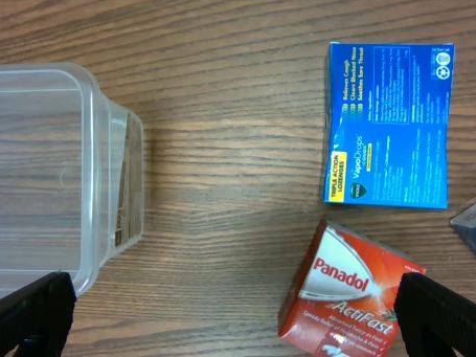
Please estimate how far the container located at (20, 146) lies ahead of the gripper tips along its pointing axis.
0.211 m
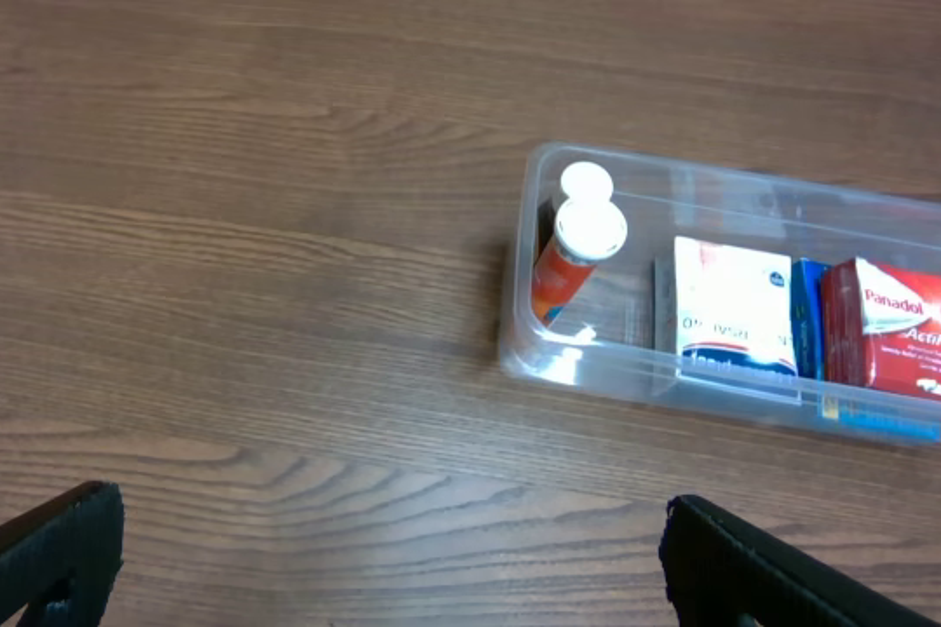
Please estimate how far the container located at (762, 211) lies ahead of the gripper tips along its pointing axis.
0.282 m
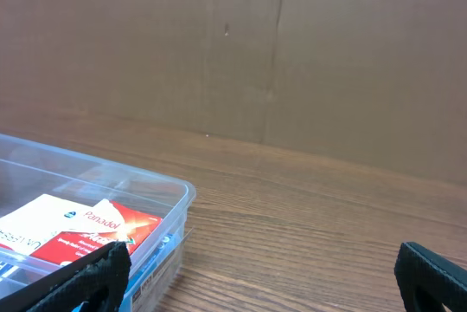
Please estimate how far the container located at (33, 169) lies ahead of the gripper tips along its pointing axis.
0.225 m
